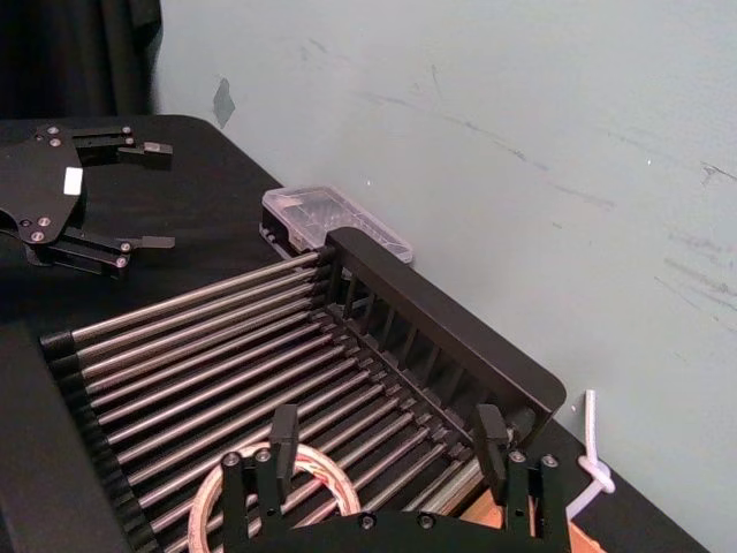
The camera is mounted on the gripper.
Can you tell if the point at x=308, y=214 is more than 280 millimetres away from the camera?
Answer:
yes
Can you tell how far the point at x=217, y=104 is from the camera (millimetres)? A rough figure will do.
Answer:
734
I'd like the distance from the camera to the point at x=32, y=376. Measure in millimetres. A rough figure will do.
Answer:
217
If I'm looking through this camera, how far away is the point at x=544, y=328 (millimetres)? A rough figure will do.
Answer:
373
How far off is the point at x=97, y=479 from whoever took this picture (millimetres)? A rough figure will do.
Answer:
185
